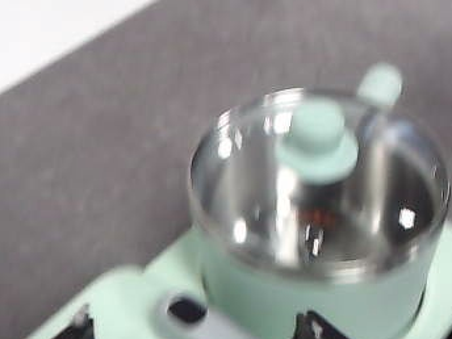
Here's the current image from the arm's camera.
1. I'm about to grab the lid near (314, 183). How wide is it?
155 mm
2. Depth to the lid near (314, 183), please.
The depth is 356 mm.
